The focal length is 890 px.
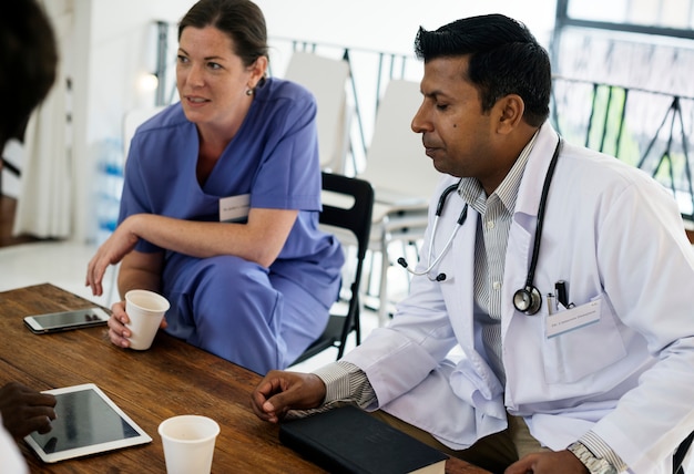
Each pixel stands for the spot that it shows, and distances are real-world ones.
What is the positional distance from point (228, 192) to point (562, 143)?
0.86 metres

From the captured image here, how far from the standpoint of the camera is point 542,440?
1503 millimetres

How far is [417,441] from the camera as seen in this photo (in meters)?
1.31

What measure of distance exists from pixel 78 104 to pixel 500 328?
3197 mm

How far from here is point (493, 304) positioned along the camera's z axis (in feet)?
5.26

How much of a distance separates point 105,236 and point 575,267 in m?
3.37

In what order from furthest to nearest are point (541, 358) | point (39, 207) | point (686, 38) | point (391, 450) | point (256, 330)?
point (686, 38) > point (39, 207) > point (256, 330) > point (541, 358) > point (391, 450)

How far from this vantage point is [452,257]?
169cm

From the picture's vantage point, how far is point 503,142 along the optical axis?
61.9 inches

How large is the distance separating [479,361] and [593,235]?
1.07 feet

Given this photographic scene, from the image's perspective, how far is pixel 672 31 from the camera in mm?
6223

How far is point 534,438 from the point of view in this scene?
157 centimetres

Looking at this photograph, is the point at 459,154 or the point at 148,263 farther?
the point at 148,263

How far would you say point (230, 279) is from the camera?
1966mm

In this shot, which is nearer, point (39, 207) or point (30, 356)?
point (30, 356)

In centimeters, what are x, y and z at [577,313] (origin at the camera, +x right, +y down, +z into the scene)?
(37, 12, 145)

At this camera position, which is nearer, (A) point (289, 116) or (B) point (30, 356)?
(B) point (30, 356)

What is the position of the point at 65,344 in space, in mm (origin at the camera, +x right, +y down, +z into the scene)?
(-513, 197, 1631)

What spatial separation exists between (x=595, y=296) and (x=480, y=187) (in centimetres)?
31

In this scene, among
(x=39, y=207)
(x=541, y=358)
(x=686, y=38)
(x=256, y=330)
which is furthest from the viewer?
(x=686, y=38)

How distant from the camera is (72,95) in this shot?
4309 millimetres

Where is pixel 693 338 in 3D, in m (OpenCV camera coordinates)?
(0.51, 0.15, 1.32)

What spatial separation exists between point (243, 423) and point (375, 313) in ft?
8.42
